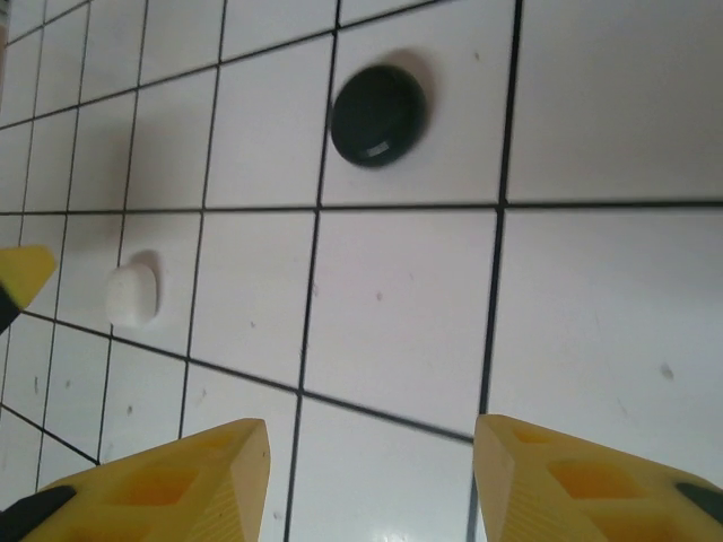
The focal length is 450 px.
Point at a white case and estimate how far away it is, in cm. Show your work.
Position in the image: (133, 295)
Opposite edges: (131, 264), (131, 328)
Apparent size = 328 − 264 = 64 px
True size ≈ 4.6 cm
Distance = focal length × true size ÷ apparent size = 450 × 4.6 ÷ 64 = 32.3 cm
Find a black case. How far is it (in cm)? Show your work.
Position in the image: (380, 115)
Opposite edges: (340, 154), (415, 79)
Apparent size = √((415 − 340)² + (154 − 79)²) = 106 px
True size ≈ 4.9 cm
Distance = focal length × true size ÷ apparent size = 450 × 4.9 ÷ 106 = 20.8 cm
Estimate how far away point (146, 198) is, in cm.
33.8
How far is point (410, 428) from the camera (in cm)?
20.4
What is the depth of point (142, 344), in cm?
32.7
